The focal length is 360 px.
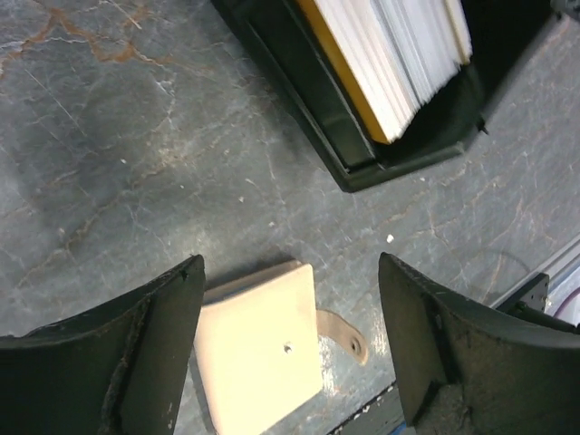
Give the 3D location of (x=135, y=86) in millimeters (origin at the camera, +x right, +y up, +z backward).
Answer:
(-70, 58, -155)

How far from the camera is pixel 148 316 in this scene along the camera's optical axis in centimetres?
9.1

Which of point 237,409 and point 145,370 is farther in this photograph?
point 237,409

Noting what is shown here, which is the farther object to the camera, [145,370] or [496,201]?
[496,201]

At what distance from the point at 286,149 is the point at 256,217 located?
43mm

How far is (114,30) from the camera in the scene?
0.479 ft

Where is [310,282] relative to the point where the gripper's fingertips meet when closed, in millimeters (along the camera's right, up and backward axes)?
(11, -20, -70)

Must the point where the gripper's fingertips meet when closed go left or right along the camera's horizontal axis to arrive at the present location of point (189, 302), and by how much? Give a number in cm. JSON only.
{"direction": "left", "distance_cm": 3.6}

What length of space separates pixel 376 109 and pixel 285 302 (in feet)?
0.39

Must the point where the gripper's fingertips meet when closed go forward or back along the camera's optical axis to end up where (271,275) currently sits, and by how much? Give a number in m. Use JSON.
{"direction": "forward", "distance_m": 0.064}

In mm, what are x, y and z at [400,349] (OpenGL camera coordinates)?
(36, -45, -120)

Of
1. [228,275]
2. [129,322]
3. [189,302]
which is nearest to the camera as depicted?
[129,322]

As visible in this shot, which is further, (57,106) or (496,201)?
(496,201)

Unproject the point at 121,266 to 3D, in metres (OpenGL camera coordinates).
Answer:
(-0.083, -0.023, -0.170)

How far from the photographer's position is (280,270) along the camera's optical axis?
219 millimetres

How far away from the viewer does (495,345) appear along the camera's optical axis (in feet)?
0.21

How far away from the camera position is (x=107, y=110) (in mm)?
151

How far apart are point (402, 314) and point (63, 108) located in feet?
0.50

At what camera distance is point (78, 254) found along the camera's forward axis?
15.7cm

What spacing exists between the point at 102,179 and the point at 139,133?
1.03 inches

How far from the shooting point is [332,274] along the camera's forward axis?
25.3cm

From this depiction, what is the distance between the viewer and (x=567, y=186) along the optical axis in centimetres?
48.0

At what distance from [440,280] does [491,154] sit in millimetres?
132

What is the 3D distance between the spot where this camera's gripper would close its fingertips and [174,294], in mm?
53

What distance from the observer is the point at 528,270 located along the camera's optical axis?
1.537ft

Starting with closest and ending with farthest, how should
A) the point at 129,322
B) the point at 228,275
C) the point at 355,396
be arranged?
the point at 129,322
the point at 228,275
the point at 355,396
